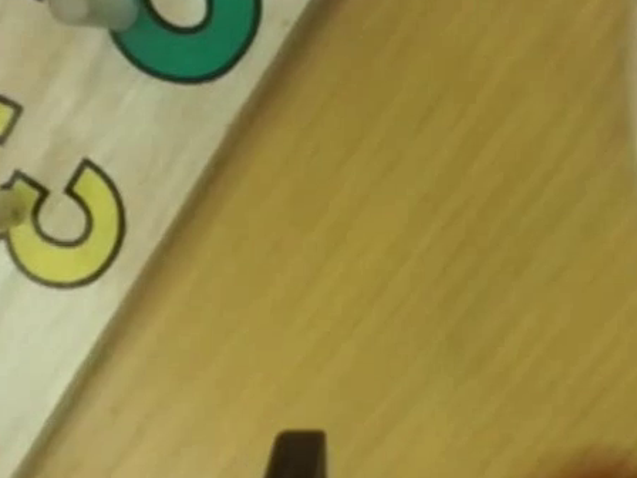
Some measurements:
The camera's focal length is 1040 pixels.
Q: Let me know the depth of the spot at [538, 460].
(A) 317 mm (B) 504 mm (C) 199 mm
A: (C)
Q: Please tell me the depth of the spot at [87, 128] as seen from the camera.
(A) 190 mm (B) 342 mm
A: (A)
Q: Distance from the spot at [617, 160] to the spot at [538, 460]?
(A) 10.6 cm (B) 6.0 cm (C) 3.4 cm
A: (B)
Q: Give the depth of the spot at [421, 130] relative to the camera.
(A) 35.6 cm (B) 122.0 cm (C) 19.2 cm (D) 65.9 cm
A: (C)
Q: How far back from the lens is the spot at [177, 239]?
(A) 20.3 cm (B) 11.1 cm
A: (A)
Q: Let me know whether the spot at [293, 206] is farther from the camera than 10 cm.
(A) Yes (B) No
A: (A)
